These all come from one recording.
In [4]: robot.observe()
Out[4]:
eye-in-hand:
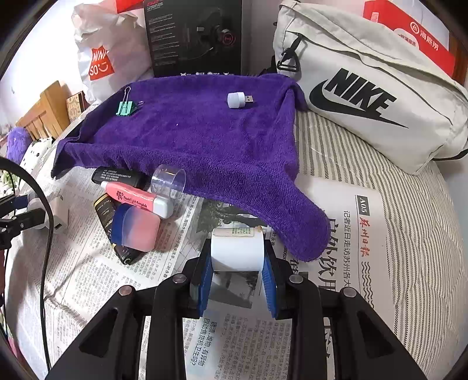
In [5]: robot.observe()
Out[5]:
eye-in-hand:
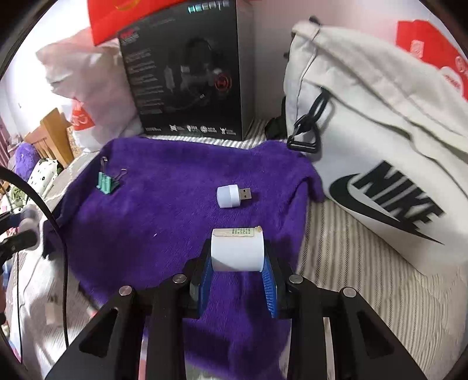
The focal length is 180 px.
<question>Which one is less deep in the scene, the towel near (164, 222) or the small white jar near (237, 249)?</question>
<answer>small white jar</answer>
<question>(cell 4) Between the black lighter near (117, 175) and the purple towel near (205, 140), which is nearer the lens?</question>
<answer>black lighter</answer>
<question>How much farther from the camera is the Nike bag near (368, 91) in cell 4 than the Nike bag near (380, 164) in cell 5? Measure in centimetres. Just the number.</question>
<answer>3.5</answer>
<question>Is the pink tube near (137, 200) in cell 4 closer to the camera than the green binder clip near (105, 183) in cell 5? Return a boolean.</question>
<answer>True</answer>
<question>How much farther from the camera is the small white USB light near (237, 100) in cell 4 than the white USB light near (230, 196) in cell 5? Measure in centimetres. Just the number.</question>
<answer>3.9</answer>
